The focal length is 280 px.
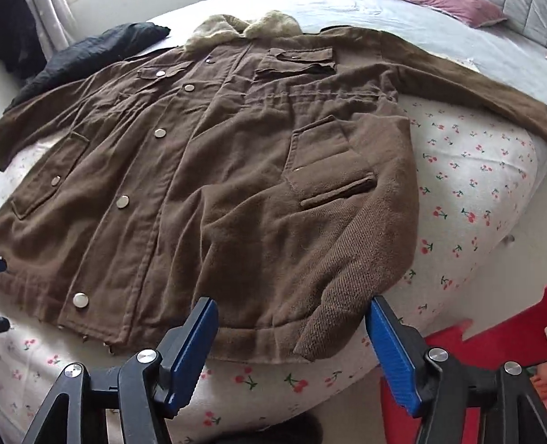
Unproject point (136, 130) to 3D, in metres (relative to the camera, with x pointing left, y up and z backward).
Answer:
(0.176, 0.117, -0.307)

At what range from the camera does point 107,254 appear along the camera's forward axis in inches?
8.74

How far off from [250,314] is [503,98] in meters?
0.518

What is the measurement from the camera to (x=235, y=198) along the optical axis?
21.9 cm

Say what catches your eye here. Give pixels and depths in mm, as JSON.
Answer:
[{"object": "pale beige fur collar", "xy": [242, 26], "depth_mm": 502}]

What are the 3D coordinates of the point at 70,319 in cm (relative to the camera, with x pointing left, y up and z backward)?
(17.9, -8.3, -18.0)

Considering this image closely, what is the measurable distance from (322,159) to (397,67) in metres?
0.237

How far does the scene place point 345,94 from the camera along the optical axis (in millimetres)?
293

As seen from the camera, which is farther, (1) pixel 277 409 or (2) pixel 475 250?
(2) pixel 475 250

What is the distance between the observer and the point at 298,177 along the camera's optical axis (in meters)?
0.227

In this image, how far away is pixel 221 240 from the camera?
19.0 cm

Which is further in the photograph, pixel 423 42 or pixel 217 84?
pixel 423 42

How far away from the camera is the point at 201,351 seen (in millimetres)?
91

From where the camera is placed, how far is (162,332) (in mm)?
178

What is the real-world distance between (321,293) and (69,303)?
219 millimetres

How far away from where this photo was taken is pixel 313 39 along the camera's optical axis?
1.394ft

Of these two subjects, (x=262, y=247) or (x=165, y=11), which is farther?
(x=165, y=11)

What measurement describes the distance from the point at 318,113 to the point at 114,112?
317 millimetres
